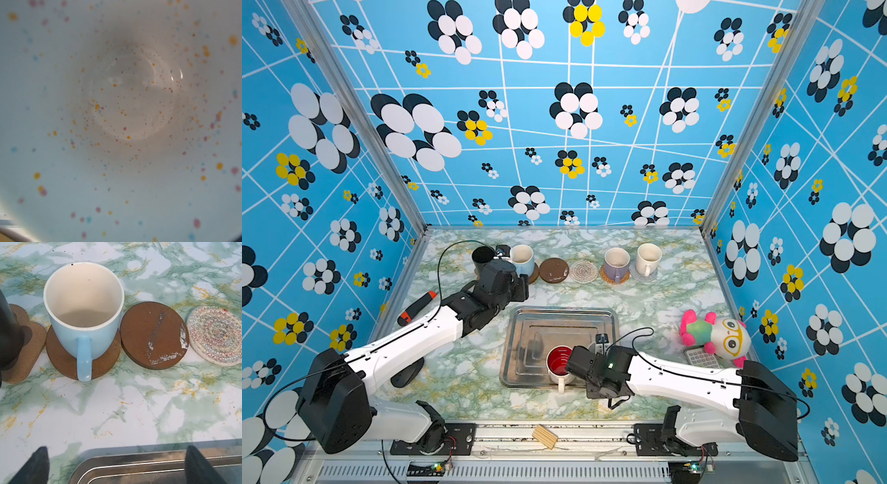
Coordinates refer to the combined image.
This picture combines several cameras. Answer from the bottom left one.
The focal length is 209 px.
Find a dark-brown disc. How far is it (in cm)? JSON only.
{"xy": [155, 334], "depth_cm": 32.5}
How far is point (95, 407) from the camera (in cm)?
27.9
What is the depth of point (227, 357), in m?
0.322
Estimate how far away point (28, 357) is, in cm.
29.5
